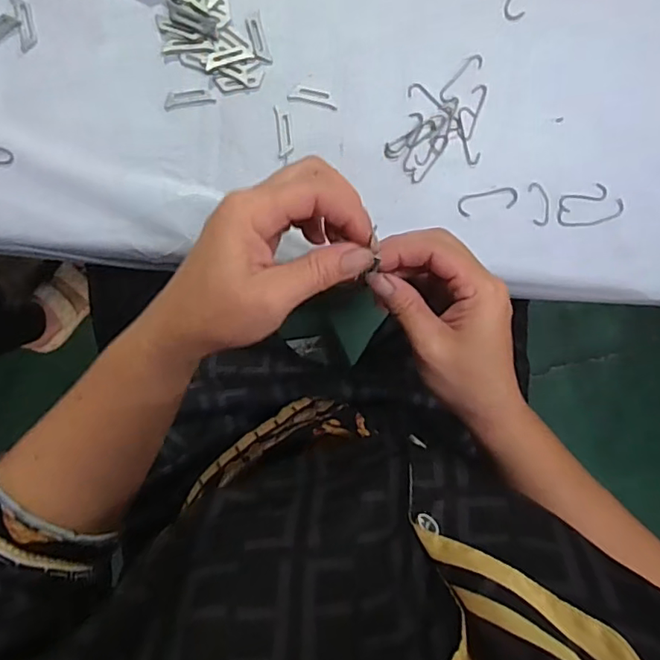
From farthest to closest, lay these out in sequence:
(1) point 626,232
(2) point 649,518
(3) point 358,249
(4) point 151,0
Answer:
1. (2) point 649,518
2. (1) point 626,232
3. (4) point 151,0
4. (3) point 358,249

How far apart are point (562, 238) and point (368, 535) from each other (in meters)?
0.274

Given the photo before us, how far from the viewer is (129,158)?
0.395 meters

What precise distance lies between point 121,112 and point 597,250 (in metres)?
0.368

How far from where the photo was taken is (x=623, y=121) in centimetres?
42.0

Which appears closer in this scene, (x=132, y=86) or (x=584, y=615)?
(x=584, y=615)

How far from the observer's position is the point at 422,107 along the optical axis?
0.404 m

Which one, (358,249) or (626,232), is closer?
(358,249)

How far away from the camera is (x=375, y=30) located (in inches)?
15.60

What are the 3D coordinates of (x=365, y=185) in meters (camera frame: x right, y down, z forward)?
(0.026, -0.108, 0.410)

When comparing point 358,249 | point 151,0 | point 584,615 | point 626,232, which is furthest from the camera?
point 626,232

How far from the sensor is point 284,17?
390 millimetres

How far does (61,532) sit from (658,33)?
1.704 ft

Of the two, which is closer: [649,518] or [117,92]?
[117,92]

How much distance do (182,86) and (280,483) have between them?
28.1cm

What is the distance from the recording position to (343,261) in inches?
10.94

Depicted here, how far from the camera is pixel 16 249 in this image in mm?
402

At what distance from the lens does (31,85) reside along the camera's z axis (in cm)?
38.4

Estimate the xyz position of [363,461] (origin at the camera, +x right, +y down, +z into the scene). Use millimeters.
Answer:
(20, 81, 339)

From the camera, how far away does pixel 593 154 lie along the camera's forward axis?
0.421m

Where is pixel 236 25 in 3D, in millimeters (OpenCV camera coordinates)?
(-66, -213, 387)

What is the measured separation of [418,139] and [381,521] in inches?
10.61

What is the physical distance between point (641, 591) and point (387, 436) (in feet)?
0.526
